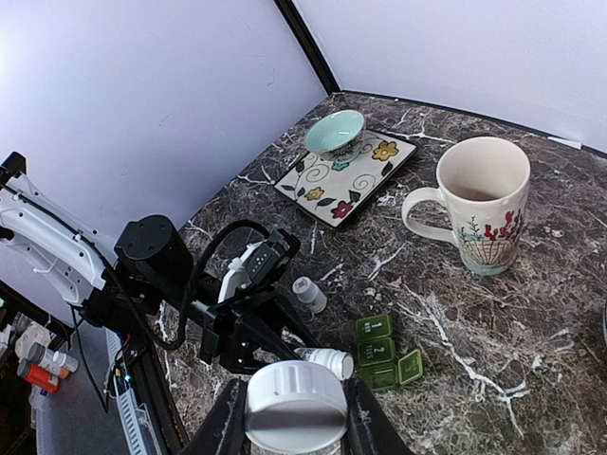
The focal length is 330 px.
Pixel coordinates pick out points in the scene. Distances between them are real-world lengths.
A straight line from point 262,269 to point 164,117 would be 56.1 cm long.
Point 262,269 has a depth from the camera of 28.8 cm.
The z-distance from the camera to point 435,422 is 26.5 cm.
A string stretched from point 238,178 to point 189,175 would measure 12.7 cm.
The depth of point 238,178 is 76.7 cm.
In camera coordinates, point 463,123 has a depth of 51.2 cm.
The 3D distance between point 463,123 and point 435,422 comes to 48.3 cm.
